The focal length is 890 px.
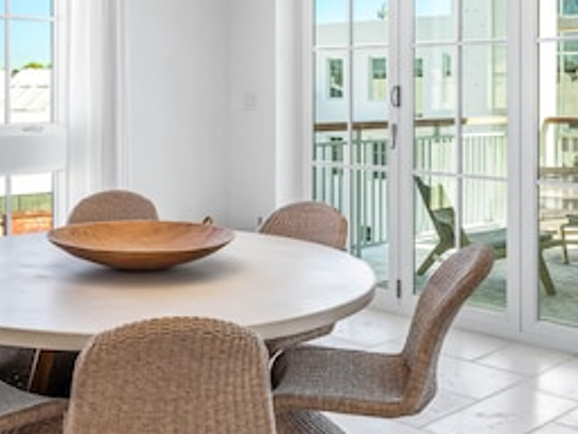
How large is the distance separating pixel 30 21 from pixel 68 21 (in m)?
0.22

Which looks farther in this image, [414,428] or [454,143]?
[454,143]

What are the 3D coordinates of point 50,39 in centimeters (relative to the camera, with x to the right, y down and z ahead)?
(-130, -97, 471)

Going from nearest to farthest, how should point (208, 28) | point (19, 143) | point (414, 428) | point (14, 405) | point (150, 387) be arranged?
point (150, 387), point (14, 405), point (414, 428), point (19, 143), point (208, 28)

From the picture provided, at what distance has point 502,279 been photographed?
485 cm

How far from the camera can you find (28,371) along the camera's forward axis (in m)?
2.94

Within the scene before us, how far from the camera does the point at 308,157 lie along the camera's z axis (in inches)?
219

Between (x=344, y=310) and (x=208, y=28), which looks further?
(x=208, y=28)

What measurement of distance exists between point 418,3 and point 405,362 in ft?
9.22

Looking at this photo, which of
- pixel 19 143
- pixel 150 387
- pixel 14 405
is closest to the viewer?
pixel 150 387

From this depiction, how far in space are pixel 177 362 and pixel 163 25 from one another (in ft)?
12.1

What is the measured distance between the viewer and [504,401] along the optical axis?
387 cm

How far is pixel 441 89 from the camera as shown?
16.0 ft

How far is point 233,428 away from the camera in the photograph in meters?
1.89

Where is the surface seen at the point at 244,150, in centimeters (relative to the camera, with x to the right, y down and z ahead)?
(-28, -42, 558)

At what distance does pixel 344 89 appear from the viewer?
5309 mm

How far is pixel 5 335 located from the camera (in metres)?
2.05

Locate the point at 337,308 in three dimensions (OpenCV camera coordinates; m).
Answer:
(0.12, 0.23, 2.34)

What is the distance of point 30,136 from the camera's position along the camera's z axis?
15.0 ft

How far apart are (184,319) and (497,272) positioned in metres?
3.34

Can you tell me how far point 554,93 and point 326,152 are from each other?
4.75ft

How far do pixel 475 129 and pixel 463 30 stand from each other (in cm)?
52

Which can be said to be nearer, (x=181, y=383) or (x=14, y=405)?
(x=181, y=383)
